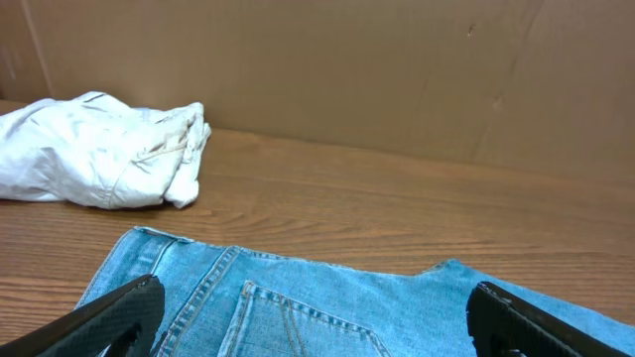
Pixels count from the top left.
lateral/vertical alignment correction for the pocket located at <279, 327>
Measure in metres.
Pointing the fingers straight at the pocket located at <279, 327> calls for a shift of 0.032 m to the left and 0.145 m down.
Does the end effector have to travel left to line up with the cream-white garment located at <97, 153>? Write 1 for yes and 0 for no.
1
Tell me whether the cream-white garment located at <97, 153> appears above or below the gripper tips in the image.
The cream-white garment located at <97, 153> appears above the gripper tips in the image.
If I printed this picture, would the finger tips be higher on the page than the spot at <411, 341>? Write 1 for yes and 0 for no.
1.
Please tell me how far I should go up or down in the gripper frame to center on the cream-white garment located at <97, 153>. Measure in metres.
The gripper's vertical error to the cream-white garment located at <97, 153>, expressed in its own frame, is 0.060 m down.
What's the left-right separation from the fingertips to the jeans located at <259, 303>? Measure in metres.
Compared with the fingertips, the jeans located at <259, 303> sit off to the side by 0.051 m to the left.
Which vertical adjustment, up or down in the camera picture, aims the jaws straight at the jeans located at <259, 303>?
Aiming the end effector at the jeans located at <259, 303> requires, in the camera image, a move down.
